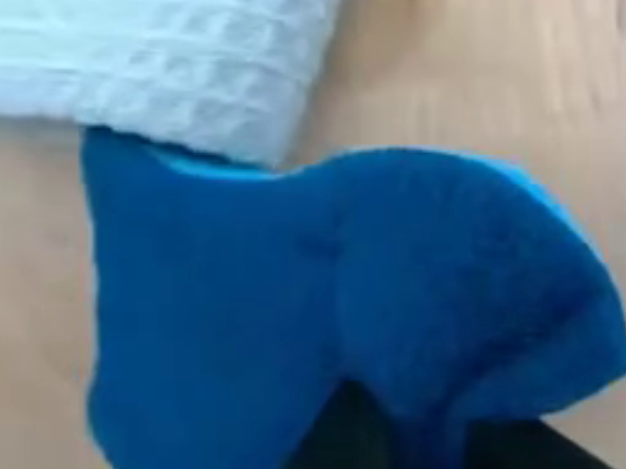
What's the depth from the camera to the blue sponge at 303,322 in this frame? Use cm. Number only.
11.3

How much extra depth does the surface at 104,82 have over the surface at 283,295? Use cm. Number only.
2.2

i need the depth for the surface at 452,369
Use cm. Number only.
9.5

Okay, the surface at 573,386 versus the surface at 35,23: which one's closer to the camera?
surface at 573,386

